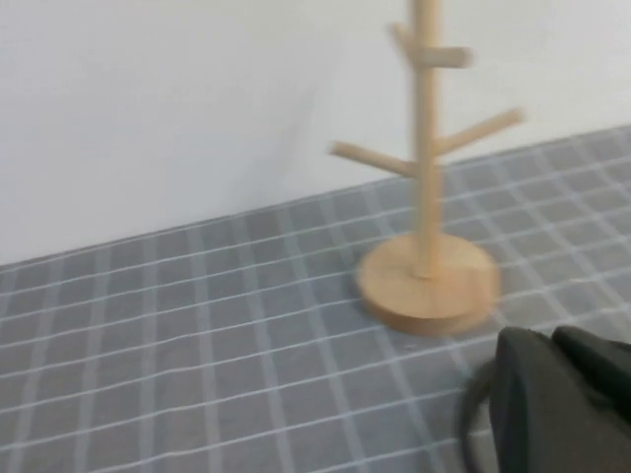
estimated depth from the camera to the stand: 17.4 in.
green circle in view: 0.
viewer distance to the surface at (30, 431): 18.0 in.
